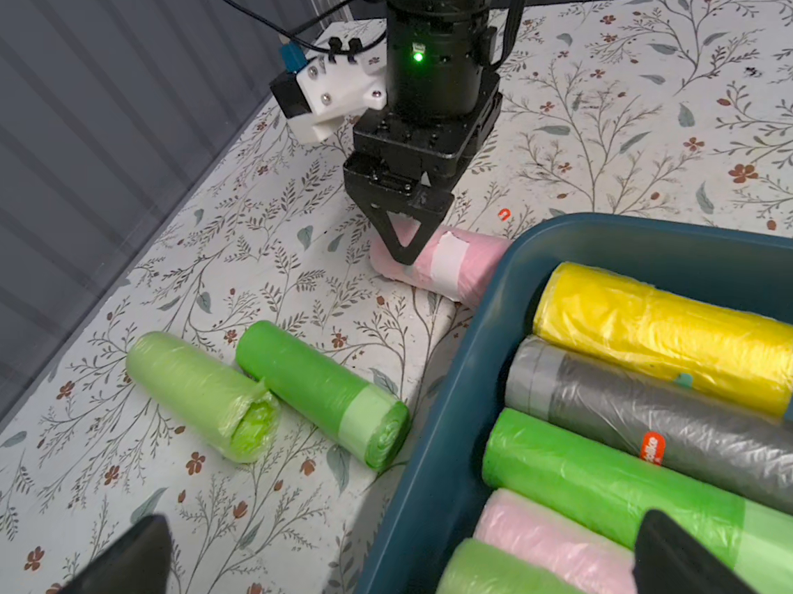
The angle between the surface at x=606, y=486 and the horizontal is 5 degrees.
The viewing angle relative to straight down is 39 degrees.
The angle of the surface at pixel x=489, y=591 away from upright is 76 degrees.
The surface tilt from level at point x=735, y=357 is 20 degrees.
